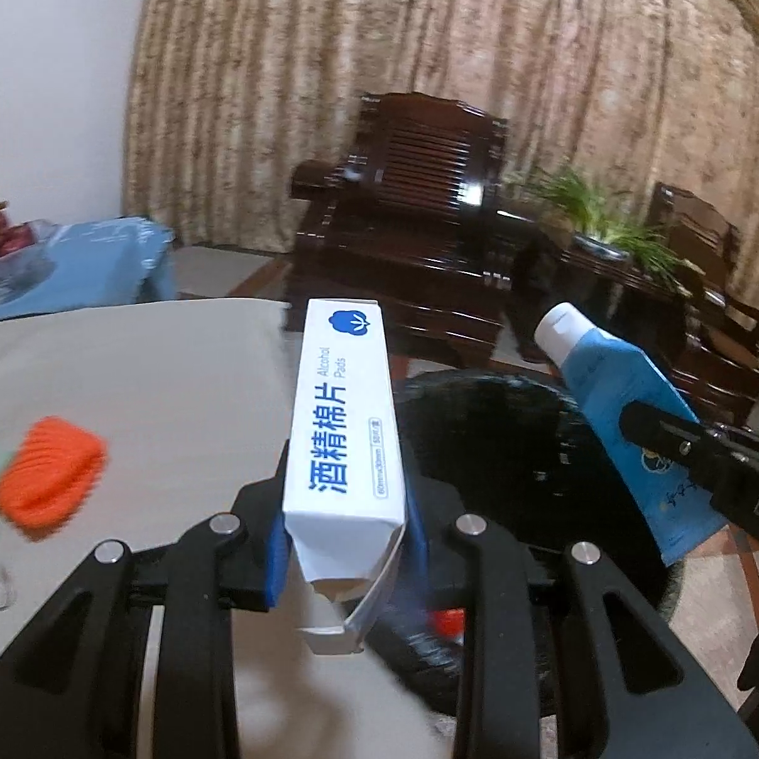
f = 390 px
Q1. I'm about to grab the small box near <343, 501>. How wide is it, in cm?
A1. 3.0 centimetres

